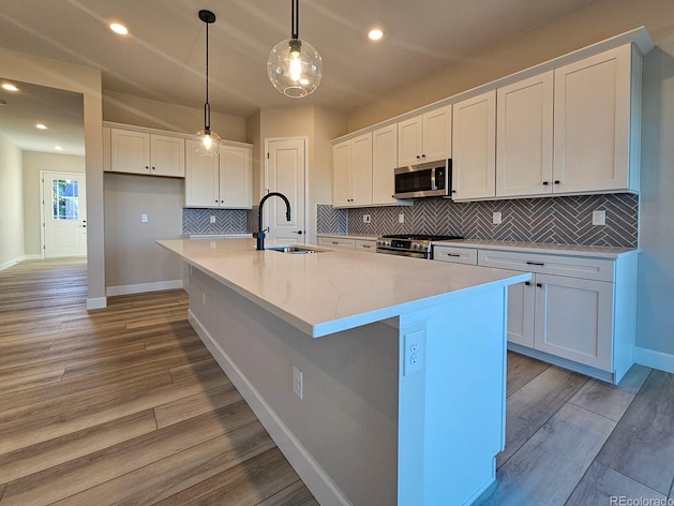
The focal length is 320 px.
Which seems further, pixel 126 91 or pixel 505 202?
pixel 126 91

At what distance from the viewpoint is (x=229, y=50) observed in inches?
134

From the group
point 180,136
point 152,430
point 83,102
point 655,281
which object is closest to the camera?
point 152,430

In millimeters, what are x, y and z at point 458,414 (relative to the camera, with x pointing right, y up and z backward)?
(428, -569, -1147)

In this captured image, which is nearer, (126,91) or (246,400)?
(246,400)

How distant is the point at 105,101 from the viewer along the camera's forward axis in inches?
175

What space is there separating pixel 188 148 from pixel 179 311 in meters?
2.47

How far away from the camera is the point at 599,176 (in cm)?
231

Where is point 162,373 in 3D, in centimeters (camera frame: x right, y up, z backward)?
(-126, -87, -235)

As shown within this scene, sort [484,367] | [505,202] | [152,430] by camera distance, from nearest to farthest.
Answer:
[484,367] → [152,430] → [505,202]

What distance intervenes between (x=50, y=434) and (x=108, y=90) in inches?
177

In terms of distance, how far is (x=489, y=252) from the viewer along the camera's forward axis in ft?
8.97

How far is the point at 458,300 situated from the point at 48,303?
16.9 feet

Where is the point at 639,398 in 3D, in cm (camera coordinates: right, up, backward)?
(184, -88, -198)

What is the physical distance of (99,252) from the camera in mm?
3997

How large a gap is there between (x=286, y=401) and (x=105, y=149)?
4.40 meters

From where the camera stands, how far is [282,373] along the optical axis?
1577 millimetres

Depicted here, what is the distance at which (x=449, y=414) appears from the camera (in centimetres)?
111

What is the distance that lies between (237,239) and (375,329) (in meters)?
2.65

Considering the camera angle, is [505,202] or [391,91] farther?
[391,91]

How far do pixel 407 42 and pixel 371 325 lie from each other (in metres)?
3.26

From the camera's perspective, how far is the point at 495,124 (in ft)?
9.60

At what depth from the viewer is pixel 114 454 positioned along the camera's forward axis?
5.07 feet
